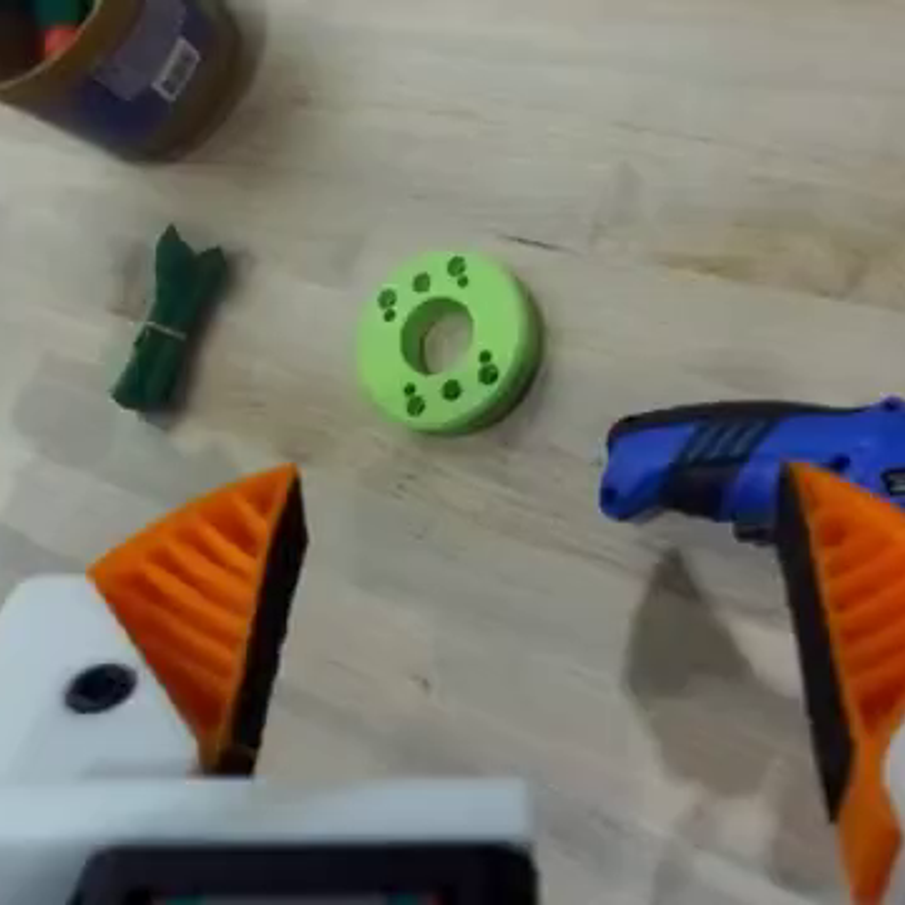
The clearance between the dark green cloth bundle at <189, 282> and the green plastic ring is 4in.
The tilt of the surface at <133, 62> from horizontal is 88°.
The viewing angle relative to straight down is 28°.
